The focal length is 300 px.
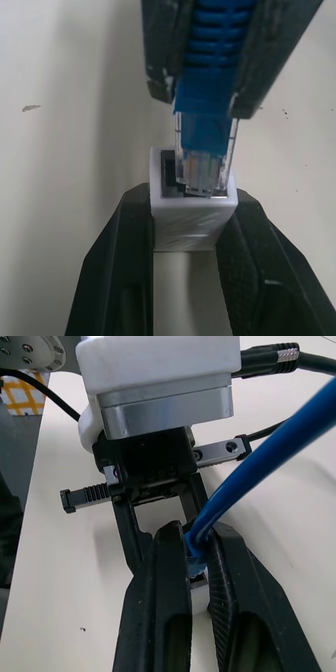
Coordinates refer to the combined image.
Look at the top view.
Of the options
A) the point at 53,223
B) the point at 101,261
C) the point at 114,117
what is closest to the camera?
the point at 101,261

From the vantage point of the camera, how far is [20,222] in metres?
0.100

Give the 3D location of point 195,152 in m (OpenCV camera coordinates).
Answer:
(0.006, -0.003, 0.063)

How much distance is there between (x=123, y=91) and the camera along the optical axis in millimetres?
129

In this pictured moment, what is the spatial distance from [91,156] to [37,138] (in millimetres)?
24

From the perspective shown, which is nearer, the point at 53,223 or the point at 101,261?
the point at 101,261

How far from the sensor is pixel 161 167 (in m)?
0.075

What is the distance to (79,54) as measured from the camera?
0.448 feet

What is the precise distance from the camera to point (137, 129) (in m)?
0.121

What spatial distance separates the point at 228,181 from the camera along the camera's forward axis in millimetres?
72

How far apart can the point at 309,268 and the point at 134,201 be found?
0.043 meters

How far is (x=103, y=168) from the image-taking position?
0.365 feet

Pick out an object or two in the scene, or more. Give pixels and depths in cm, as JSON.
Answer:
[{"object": "white coupler", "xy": [191, 218], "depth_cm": 7.5}, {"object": "ribbed bright-blue strain-relief boot", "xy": [217, 37], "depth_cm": 4.8}]

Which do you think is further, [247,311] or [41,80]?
[41,80]

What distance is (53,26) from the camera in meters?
0.143

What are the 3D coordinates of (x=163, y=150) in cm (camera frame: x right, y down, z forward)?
(-0.1, -0.4, 7.7)

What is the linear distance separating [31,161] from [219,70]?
0.281ft

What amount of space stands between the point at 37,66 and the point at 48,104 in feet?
0.075
